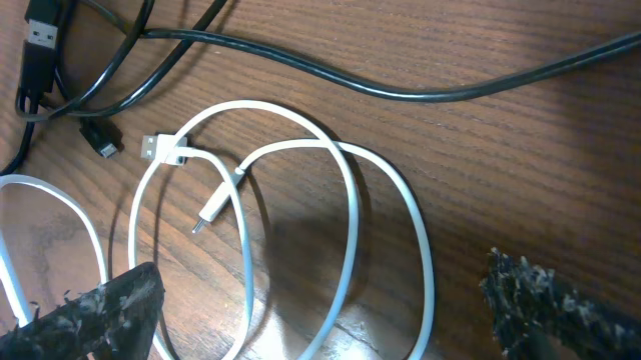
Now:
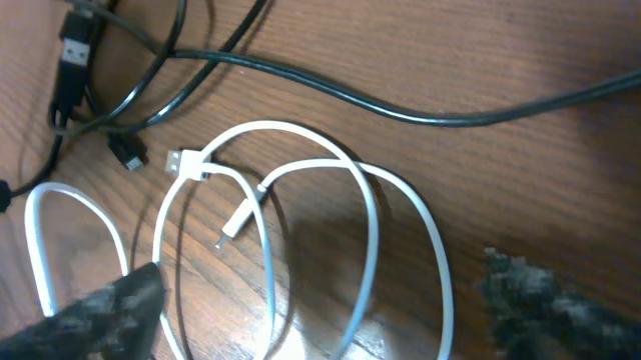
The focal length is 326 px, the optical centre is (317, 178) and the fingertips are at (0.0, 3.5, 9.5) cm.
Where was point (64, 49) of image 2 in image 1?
[30, 31]
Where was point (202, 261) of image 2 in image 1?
[181, 248]
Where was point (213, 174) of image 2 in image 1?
[190, 158]
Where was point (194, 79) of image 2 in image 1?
[168, 60]
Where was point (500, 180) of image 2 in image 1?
[481, 155]
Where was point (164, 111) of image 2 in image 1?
[137, 94]
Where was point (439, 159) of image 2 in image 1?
[419, 136]
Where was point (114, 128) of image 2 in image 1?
[85, 113]
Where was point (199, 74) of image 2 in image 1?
[173, 55]
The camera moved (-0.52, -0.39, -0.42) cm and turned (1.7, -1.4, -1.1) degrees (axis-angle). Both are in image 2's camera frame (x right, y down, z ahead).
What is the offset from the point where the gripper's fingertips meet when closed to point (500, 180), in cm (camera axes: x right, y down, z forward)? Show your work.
Match in image 1: (481, 155)
Lens distortion: small, but the shift is too small to rely on once the turn is undone
Depth by eye ≈ 10.7 cm
Right of the camera = (x − centre x) × depth ÷ focal length = (500 − 317) × 10.7 ÷ 326 = 6.0 cm
Down from the camera = (y − centre y) × depth ÷ focal length = (180 − 178) × 10.7 ÷ 326 = 0.1 cm
From the fingertips = (right, down, depth) − fingertips = (6.0, 0.1, 10.7) − (0.0, 3.5, 9.5) = (6.0, -3.4, 1.2) cm
Between the fingers? no
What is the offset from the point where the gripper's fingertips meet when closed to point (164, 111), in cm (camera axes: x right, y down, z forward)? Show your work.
Match in image 1: (137, 94)
Lens distortion: small
With the camera's turn undone = (137, 94) rotated by (-1.7, 1.4, 1.1) degrees = (150, 102)
Shift in x = 150 − 164 = -14 px
Pixels from centre = 150 − 317 = -167 px
Depth = (focal length × move right − pixels from centre × move ahead) ÷ shift = (326 × (-0.52) − (-167) × (-0.42)) ÷ (-14) = (-169.52 − 70.14) ÷ (-14) = -239.66 ÷ (-14) = 17.1 cm
Right of the camera = (x − centre x) × depth ÷ focal length = (164 − 317) × 17.1 ÷ 326 = -8.0 cm
Down from the camera = (y − centre y) × depth ÷ focal length = (111 − 178) × 17.1 ÷ 326 = -3.5 cm
From the fingertips = (right, down, depth) − fingertips = (-8.0, -3.5, 17.1) − (0.0, 3.5, 9.5) = (-8.0, -7.0, 7.6) cm
Between the fingers? no
